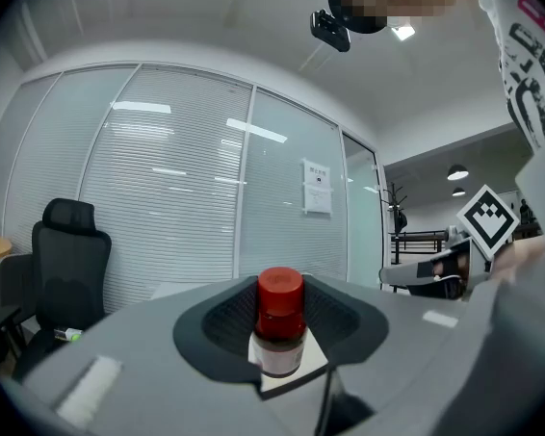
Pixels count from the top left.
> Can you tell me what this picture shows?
A dark gripper is around a small container with a red lid at a grey table, in a room with glass partitions and blinds.
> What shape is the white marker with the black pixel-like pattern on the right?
It is a square turned on its corner, so it looks like a diamond.
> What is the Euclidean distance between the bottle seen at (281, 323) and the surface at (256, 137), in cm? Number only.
117.9
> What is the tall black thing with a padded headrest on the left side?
It is an office chair.
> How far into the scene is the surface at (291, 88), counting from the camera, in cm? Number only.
124.3
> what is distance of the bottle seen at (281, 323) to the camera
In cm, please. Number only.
9.4
